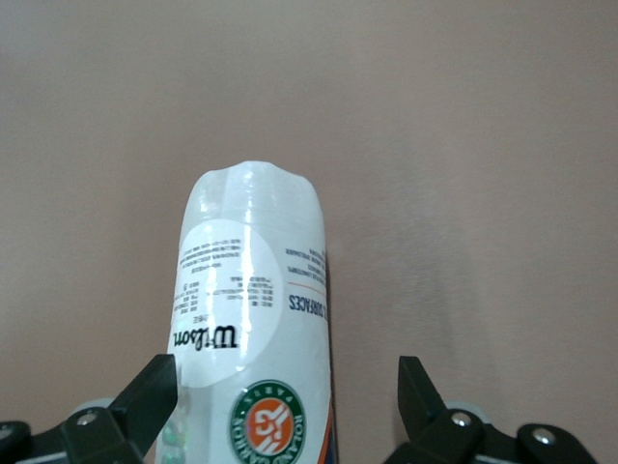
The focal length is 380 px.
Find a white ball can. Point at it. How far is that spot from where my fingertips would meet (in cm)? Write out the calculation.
Where the fingertips would meet: pixel (288, 377), depth ≈ 16.4 cm
White ball can: pixel (247, 345), depth ≈ 14.7 cm
Forward = object depth - fingertip depth = 14.7 - 16.4 = -1.7 cm
Right of the fingertips ≈ -1.5 cm
Down from the fingertips ≈ -1.9 cm
Distance = √(forward² + right² + down²) = √((-1.7)² + (-1.5)² + (-1.9)²) = 3.0 cm
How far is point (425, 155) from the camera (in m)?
0.233
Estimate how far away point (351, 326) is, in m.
0.202
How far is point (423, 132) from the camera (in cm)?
24.0
